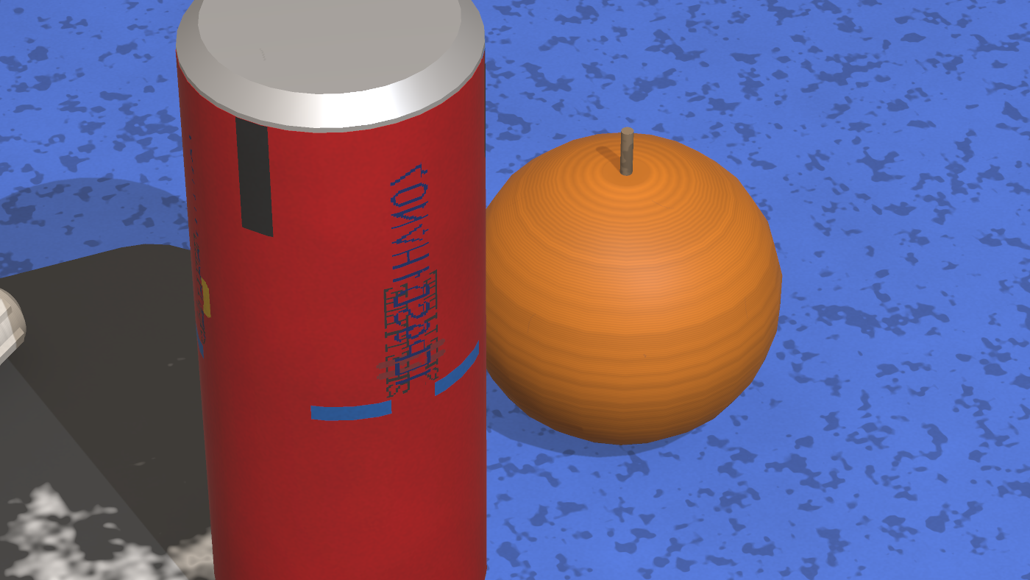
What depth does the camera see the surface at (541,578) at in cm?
around 66.4 cm
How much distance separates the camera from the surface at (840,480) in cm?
around 68.6 cm
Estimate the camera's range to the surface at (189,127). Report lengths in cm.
around 57.4 cm
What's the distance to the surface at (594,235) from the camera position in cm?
around 65.8 cm
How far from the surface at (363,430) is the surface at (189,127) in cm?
around 6.5 cm
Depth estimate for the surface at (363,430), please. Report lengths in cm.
around 59.9 cm
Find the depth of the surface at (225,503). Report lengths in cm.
around 62.5 cm
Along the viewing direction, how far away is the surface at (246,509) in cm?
around 61.9 cm
